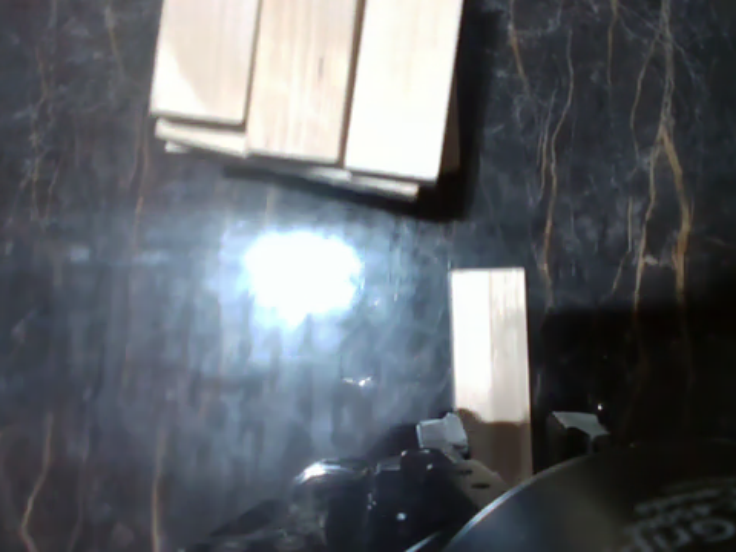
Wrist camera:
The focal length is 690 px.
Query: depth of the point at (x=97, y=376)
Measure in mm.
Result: Roughly 254 mm
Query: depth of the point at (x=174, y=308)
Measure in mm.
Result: Roughly 253 mm
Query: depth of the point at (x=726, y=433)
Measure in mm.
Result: Roughly 238 mm
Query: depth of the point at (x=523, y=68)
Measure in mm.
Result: Roughly 248 mm
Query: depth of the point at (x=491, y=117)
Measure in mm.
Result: Roughly 248 mm
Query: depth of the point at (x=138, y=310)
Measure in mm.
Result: Roughly 254 mm
